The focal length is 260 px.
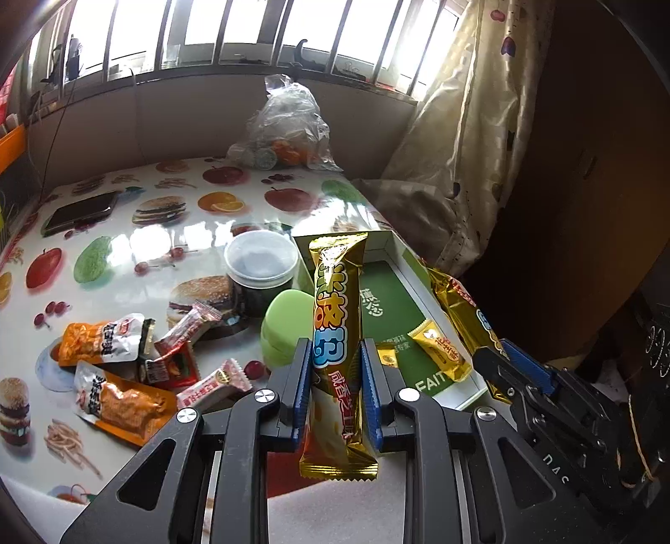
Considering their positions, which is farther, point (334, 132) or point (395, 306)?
point (334, 132)

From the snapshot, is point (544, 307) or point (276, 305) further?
point (544, 307)

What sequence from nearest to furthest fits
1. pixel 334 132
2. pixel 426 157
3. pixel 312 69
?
pixel 312 69, pixel 334 132, pixel 426 157

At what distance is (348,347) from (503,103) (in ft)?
2.442

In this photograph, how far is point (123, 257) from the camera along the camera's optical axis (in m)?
0.253

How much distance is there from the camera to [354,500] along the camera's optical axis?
0.146 metres

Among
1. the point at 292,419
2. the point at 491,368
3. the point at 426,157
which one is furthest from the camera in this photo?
the point at 426,157

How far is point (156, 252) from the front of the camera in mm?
273

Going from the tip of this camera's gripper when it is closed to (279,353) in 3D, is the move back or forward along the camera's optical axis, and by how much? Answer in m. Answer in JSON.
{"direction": "forward", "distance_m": 0.056}

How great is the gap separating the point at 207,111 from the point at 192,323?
0.510 m

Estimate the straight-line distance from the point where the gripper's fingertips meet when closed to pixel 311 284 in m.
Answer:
0.128

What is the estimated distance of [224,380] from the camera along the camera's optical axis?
181 millimetres

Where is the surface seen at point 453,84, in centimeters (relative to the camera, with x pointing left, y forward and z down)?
(-35.0, 52.5, -57.2)

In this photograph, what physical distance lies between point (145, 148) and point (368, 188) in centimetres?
61.0

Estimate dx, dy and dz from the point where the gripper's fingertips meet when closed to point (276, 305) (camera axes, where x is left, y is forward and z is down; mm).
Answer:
(42, 57, -17)

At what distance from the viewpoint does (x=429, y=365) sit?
253 millimetres

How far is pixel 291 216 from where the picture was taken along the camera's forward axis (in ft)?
1.274

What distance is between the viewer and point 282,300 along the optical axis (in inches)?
7.59

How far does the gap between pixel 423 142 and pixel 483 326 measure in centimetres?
69.3

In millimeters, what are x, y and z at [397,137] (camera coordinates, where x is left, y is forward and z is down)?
(-200, 693, -446)

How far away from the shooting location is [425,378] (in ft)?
0.794

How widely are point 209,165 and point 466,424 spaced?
57.8 cm

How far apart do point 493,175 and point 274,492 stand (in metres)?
0.756

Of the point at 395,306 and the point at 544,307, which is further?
the point at 544,307

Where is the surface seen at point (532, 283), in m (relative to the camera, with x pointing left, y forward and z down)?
(-0.673, 0.678, 0.009)

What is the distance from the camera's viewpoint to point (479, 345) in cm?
14.9

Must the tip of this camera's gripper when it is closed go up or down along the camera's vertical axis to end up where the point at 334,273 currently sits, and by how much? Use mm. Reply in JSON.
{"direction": "up", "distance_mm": 39}
